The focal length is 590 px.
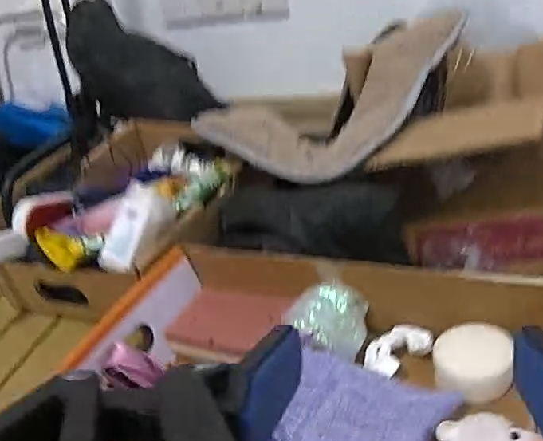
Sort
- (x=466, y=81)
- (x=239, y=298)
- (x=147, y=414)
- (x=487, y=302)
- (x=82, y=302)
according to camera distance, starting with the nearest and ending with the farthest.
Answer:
(x=147, y=414), (x=487, y=302), (x=239, y=298), (x=82, y=302), (x=466, y=81)

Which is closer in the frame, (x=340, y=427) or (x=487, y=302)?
(x=340, y=427)

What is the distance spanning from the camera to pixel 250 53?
40.58 inches

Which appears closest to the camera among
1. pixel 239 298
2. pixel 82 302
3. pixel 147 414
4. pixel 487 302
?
pixel 147 414

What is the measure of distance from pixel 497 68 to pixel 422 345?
1.619ft

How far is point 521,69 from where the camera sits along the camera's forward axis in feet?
2.420

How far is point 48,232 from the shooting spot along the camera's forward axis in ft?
1.916

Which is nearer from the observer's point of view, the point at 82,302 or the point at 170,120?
the point at 82,302

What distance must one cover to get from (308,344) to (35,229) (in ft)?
1.129

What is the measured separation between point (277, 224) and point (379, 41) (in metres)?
0.318

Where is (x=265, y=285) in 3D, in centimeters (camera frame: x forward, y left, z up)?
(49.9, 0.5, -5.5)

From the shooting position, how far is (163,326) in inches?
19.29

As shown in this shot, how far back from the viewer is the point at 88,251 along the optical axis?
0.550m

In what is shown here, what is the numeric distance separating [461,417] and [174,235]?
0.303 m

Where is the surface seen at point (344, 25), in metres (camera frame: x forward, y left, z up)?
(0.936, -0.113, 0.320)

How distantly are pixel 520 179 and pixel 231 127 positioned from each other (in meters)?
0.320

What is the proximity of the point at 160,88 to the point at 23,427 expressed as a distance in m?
0.838

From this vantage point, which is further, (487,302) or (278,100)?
(278,100)

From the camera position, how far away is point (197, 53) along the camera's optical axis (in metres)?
1.071

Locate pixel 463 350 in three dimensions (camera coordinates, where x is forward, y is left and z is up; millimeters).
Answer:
(399, -134, -94)

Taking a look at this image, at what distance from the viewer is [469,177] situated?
1.894 feet

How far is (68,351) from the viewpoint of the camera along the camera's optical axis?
537 mm

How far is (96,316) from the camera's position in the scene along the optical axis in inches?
22.07
